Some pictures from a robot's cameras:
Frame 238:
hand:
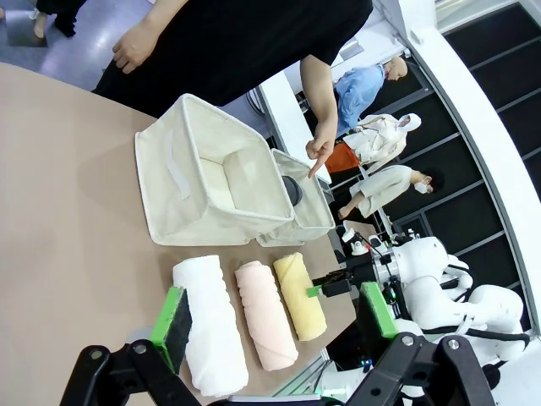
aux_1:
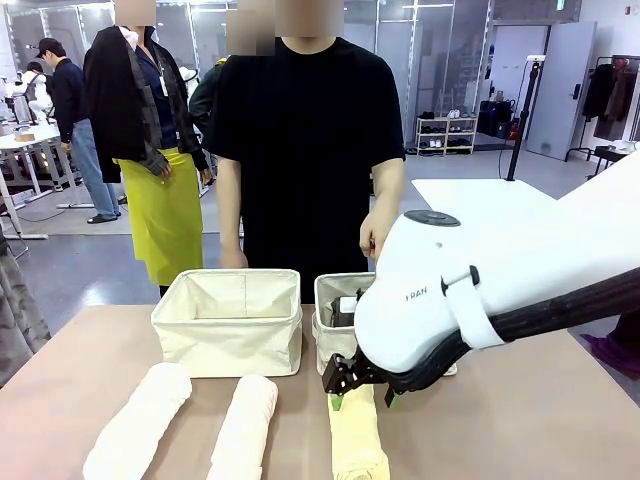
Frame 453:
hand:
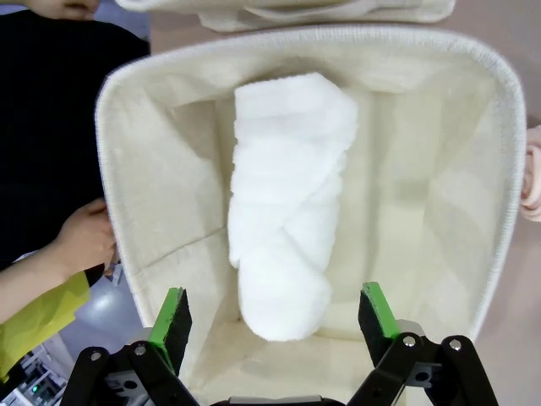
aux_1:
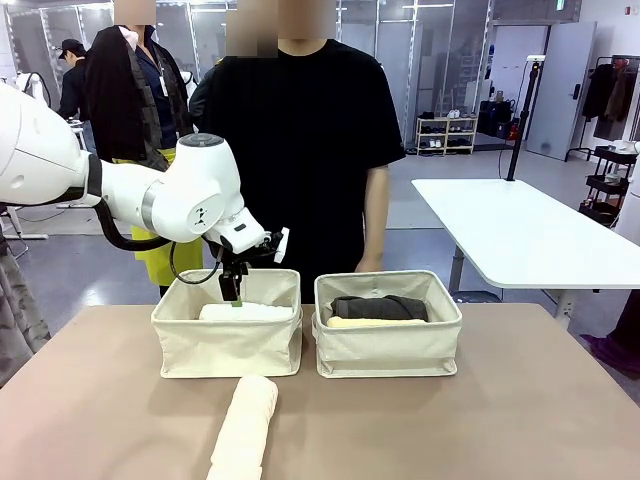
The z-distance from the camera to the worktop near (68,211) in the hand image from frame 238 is 35 centimeters.
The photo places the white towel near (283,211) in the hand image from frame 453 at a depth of 21 centimeters.
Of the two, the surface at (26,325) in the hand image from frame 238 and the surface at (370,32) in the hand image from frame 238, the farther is the surface at (370,32) in the hand image from frame 238.
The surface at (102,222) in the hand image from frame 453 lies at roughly 41 centimeters from the camera.
